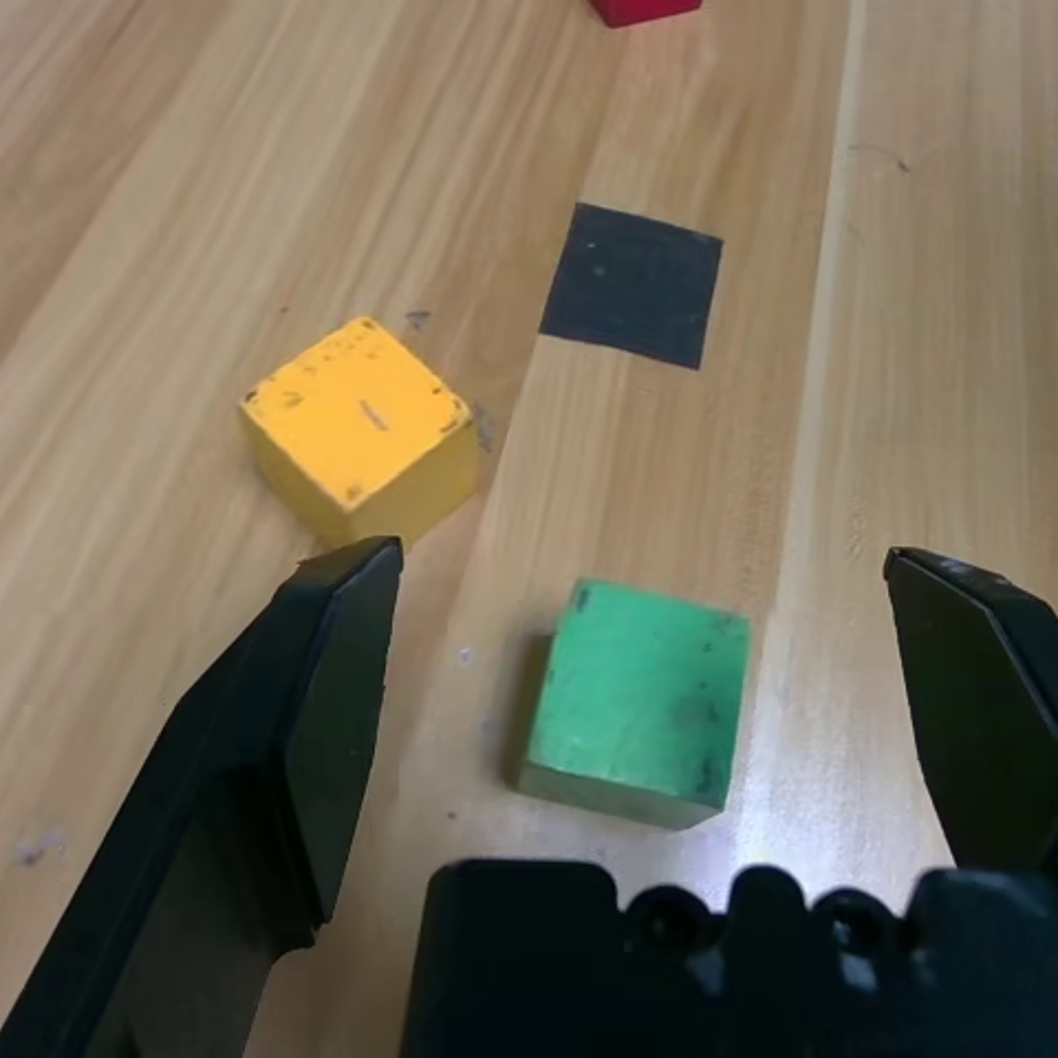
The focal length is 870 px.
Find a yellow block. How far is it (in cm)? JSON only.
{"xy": [358, 428], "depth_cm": 19.2}
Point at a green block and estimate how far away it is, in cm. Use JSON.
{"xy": [638, 697], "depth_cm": 17.1}
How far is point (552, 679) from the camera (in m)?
0.17
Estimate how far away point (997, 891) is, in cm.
6.3
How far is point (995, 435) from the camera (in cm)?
25.4
